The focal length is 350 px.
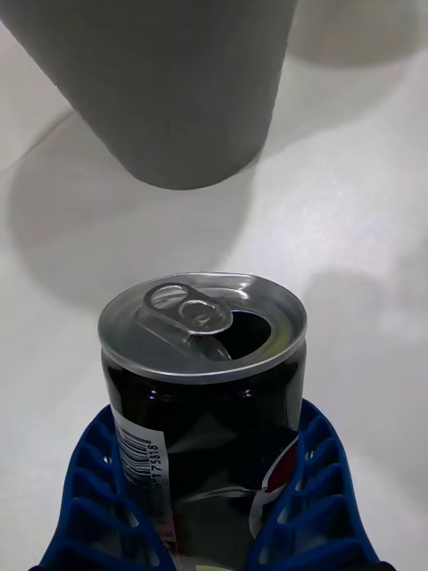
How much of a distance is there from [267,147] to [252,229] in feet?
0.258

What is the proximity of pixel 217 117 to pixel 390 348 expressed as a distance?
0.205m

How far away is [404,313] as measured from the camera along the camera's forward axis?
0.266 metres

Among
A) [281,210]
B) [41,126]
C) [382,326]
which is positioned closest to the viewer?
[382,326]

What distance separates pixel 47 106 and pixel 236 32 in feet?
0.840

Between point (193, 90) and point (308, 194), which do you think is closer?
point (193, 90)

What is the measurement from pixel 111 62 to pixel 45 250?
188 millimetres

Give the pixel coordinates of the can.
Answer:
(202,393)

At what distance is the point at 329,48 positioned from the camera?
326 mm

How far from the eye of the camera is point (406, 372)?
0.842 ft

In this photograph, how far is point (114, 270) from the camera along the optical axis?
0.976 ft

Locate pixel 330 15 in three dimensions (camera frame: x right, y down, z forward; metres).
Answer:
(0.113, -0.262, 0.335)

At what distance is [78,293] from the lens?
296 mm

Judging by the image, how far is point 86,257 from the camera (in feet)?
0.995

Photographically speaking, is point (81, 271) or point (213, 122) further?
point (81, 271)

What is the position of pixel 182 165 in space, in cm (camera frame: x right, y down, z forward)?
(-2.3, -9.2, 26.3)

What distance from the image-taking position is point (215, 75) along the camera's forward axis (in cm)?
18.6

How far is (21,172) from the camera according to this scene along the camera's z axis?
32.9cm
